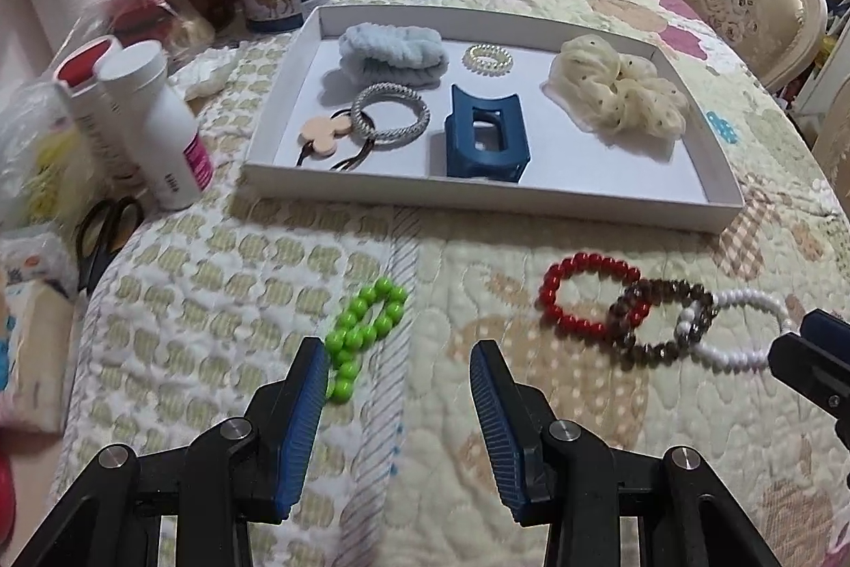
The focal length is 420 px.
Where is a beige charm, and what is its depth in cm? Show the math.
Pixel: (320, 133)
Endpoints: (300, 137), (344, 135)
Apparent span = √((344 - 300)² + (137 - 135)²) = 44 px
Real span ≈ 3.1 cm
Depth = focal length × real span / apparent span = 420 × 3.1 / 44 = 29.6 cm
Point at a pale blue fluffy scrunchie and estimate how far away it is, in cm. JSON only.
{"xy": [377, 53], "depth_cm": 28.2}
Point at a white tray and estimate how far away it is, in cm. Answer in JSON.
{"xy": [635, 180], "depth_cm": 26.7}
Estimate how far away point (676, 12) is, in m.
0.45
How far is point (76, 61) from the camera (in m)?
0.20
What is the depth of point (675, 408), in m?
0.19
